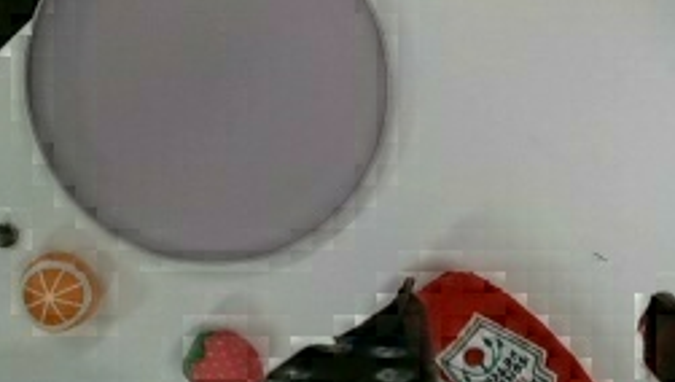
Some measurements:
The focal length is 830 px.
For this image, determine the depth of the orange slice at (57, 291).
I'd say 0.582 metres.

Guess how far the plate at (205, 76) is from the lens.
0.542 metres.

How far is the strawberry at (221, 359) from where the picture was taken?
I'd say 0.582 metres.

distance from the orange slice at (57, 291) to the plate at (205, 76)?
Around 0.182 metres.

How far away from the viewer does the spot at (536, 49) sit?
Depth: 0.584 metres.

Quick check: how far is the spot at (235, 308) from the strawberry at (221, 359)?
They're about 0.036 metres apart.

